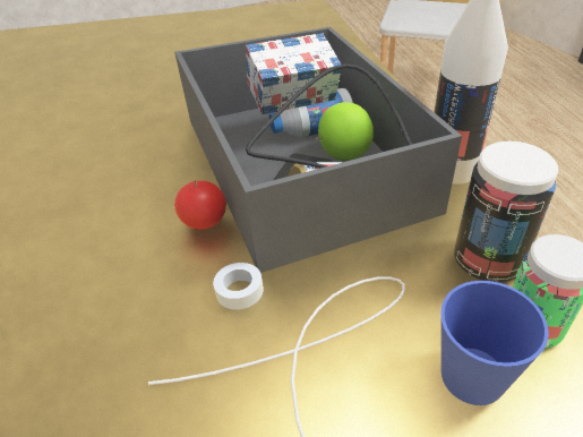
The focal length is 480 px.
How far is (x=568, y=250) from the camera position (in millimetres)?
418

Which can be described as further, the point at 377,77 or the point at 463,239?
the point at 377,77

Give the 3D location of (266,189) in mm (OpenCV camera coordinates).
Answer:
(-25, -29, 494)

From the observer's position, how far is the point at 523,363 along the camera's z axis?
1.168ft

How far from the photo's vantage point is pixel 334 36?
79.4 centimetres

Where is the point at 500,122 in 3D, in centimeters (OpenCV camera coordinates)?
(103.2, -47.4, 229.7)

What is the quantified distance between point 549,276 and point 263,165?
43.8 centimetres

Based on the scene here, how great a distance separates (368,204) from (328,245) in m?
0.069

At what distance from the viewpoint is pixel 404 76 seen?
8.934 feet

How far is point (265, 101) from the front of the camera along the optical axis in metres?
0.700

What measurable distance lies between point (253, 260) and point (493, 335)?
0.282 metres

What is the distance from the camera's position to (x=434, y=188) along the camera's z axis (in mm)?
584

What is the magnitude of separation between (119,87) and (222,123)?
25.8cm

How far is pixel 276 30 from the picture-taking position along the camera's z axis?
1144 mm

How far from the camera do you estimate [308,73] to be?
0.683 meters

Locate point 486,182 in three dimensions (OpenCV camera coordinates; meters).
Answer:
(0.194, -0.036, 0.465)

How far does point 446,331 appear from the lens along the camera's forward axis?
15.10 inches

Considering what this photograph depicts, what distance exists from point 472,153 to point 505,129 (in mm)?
1824

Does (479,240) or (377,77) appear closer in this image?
(479,240)

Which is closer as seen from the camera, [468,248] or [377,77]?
[468,248]

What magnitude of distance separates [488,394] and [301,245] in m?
0.257
